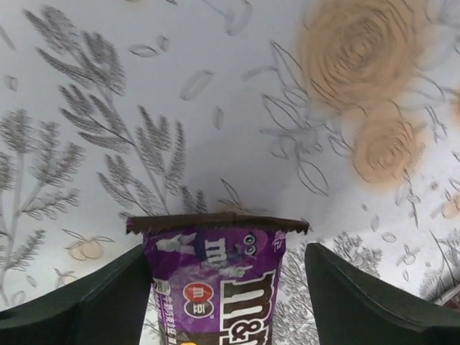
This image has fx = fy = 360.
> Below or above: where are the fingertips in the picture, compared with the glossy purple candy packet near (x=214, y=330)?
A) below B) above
B
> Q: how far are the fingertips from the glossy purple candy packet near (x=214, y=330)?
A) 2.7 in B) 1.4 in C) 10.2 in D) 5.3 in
B
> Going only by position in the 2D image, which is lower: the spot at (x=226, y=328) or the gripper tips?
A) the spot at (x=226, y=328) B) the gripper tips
A
